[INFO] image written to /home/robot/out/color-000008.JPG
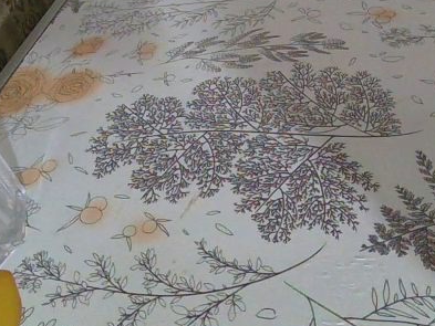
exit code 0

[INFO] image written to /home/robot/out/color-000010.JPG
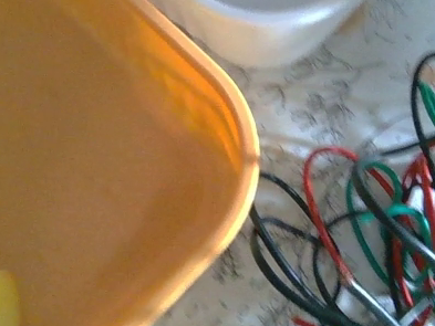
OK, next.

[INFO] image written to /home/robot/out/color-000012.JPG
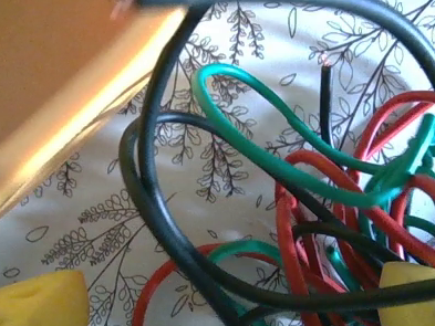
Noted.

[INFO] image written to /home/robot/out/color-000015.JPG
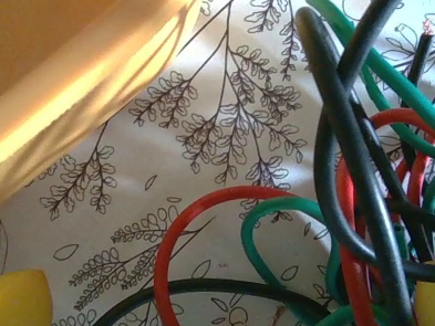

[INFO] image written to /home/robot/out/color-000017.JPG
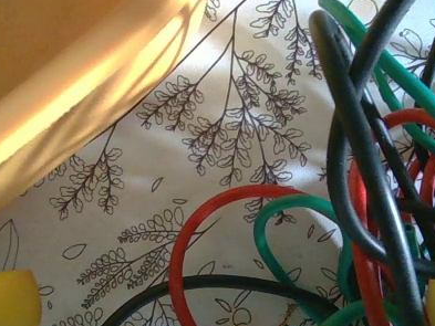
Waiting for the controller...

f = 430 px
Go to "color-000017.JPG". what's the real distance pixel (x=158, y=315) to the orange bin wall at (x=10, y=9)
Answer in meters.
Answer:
0.098 m
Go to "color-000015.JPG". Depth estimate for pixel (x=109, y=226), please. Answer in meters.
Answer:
The depth is 0.119 m.
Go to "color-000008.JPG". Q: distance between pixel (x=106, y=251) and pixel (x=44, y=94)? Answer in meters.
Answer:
Roughly 0.125 m.
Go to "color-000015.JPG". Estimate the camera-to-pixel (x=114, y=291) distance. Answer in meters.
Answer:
Pixel (x=114, y=291) sits about 0.118 m away.
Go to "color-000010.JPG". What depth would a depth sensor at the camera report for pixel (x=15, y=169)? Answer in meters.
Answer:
It's 0.225 m away.
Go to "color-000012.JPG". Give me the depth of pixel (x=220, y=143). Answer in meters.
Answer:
Roughly 0.128 m.
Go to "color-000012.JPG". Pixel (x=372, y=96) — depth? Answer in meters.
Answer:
The depth is 0.129 m.
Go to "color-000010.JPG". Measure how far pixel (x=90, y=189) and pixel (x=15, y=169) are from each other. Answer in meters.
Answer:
Roughly 0.042 m in a straight line.
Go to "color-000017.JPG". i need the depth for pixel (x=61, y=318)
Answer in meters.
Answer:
0.121 m from the camera.
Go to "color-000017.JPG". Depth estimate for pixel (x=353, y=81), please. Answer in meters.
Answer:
Looks like 0.059 m.
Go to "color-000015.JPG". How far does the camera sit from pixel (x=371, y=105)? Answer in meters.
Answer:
Its depth is about 0.119 m.
